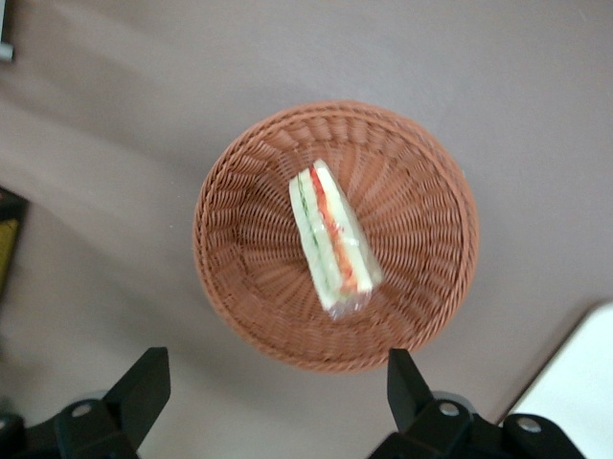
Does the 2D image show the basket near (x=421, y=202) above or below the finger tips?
above
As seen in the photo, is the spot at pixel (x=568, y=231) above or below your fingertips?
above
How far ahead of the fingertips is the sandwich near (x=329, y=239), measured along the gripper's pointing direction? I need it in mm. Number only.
177
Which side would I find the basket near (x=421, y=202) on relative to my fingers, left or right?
right
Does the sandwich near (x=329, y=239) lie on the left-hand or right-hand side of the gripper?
right
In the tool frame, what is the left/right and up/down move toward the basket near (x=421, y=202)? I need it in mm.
right: 137 / up: 46
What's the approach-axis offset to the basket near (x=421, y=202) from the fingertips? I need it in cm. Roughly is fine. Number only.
25
